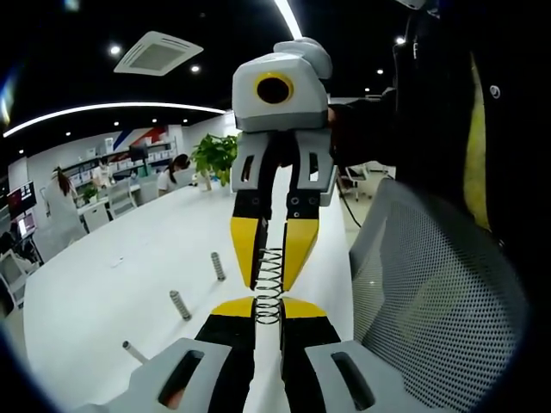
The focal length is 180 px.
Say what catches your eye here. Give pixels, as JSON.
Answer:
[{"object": "spring", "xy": [269, 285]}, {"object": "grey mesh chair", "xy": [430, 285]}]

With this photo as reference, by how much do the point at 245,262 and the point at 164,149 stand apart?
6.94 metres

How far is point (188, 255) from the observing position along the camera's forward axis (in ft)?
1.34

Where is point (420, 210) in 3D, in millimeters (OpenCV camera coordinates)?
(200, -5, 184)

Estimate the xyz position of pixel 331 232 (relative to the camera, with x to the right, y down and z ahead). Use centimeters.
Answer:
(15.4, 4.8, 44.4)

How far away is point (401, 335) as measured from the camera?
4.81 inches

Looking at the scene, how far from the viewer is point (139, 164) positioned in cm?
400.5

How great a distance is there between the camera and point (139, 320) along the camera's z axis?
209mm

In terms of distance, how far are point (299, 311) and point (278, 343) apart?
15.3cm

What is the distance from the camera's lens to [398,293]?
170mm

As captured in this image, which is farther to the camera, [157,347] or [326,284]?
[326,284]

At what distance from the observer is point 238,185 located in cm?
13.7

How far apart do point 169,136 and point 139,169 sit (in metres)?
3.04

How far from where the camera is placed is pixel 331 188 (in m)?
0.12

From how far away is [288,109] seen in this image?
12.4 centimetres

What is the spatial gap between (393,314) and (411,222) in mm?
126

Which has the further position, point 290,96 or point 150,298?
point 150,298

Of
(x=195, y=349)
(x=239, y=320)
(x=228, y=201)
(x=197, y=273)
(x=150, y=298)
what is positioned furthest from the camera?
(x=228, y=201)
